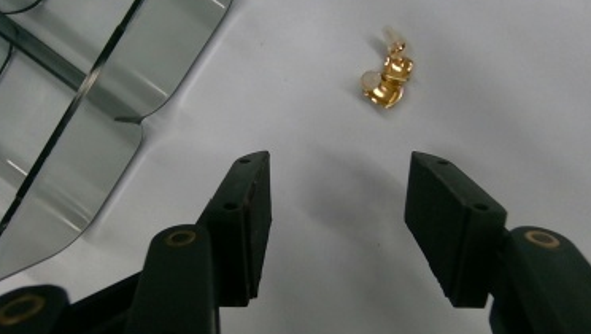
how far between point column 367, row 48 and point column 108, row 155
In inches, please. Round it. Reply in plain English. The 3D distance between point column 367, row 48 and point column 108, row 155 comes to 4 in.
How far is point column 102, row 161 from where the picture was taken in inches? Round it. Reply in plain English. Point column 102, row 161 appears at a camera distance of 5 in.
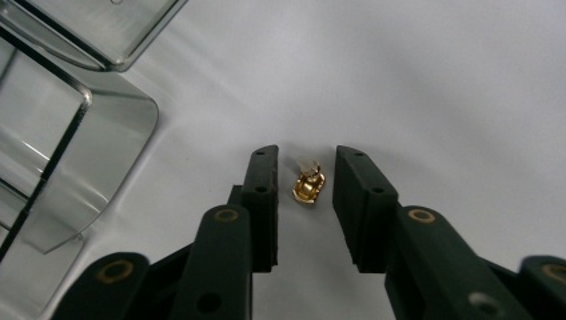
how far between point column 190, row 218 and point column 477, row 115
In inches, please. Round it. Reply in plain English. The 3D distance between point column 190, row 218 and point column 477, row 115 comes to 5 in.
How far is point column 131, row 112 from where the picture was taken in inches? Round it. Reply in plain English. Point column 131, row 112 appears at a camera distance of 4 in.
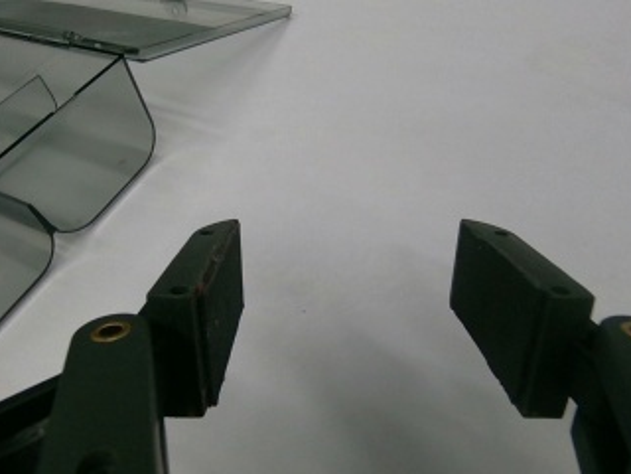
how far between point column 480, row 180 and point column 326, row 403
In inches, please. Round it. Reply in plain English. The 3D distance between point column 480, row 180 and point column 326, row 403 comes to 4 in.
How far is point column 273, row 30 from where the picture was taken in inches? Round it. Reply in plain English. Point column 273, row 30 appears at a camera distance of 10 in.
